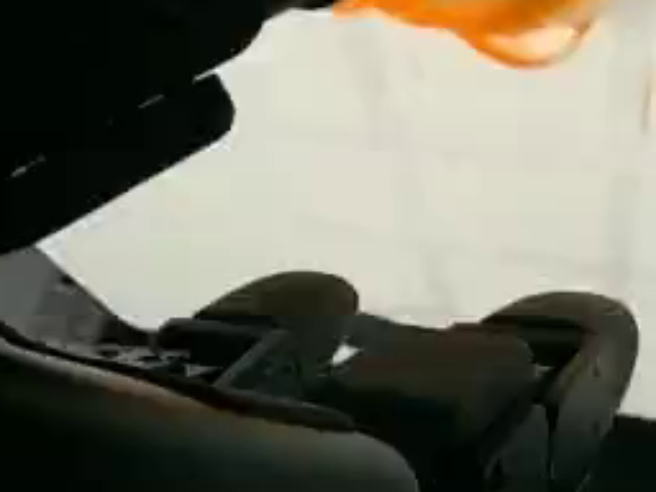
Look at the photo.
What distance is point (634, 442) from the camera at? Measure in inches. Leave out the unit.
33.5
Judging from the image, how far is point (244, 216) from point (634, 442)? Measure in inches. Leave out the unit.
20.1
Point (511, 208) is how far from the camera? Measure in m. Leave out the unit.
0.407
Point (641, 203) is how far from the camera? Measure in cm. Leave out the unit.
37.3
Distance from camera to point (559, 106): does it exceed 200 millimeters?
Yes.
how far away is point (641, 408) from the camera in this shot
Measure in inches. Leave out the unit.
23.8
